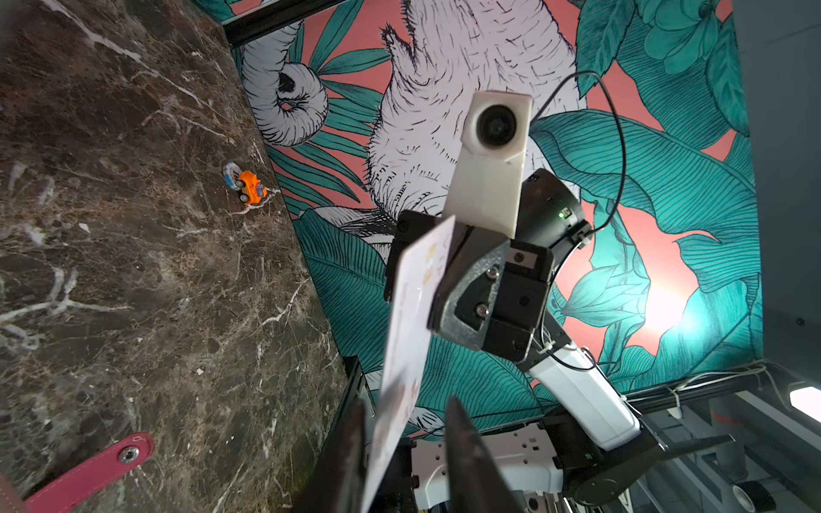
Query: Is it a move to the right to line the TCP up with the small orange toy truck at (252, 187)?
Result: no
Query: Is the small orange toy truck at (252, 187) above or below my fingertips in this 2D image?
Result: above
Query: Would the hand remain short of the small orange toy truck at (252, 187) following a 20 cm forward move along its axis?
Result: yes
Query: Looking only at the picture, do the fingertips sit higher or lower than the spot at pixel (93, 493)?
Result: higher
